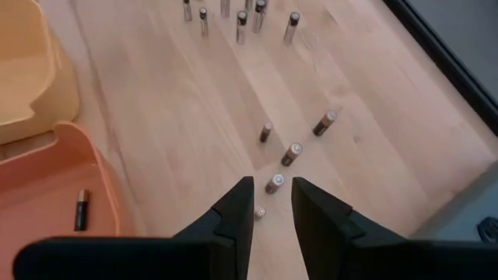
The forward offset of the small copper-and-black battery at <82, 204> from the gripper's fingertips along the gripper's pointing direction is 0.13 meters.
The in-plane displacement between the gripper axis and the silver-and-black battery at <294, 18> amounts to 0.05 meters right and 0.09 meters up.
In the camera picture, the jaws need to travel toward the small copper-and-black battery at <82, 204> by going down.
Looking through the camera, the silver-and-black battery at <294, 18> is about 0.34 meters away.
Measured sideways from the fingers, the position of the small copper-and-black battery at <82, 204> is 0.19 meters left.
